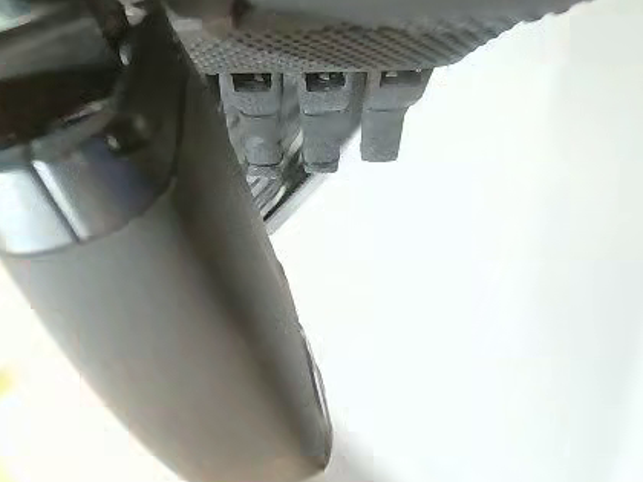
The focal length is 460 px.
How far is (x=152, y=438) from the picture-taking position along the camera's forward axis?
0.247ft

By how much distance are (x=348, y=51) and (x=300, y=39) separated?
1.1 centimetres

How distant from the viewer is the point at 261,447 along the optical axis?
84mm

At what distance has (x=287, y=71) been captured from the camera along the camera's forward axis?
0.089 m

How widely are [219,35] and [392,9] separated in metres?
0.025

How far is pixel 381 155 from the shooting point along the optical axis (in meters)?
0.154

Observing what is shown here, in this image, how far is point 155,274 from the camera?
5.6 cm

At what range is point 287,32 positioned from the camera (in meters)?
0.070

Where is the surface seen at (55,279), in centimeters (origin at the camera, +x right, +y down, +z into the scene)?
(-3.2, 0.5, 5.4)

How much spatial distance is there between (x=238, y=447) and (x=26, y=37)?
7.0 cm

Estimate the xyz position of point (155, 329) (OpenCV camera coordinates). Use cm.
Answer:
(-2.2, 1.2, 6.0)

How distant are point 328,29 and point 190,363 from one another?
0.177ft

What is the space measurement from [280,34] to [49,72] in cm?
3.3

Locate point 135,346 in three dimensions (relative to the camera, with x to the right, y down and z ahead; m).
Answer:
(-0.026, 0.014, 0.061)

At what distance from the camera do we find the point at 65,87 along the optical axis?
0.052 metres

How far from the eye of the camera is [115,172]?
1.94 inches

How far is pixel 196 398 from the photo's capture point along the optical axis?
7.0 cm
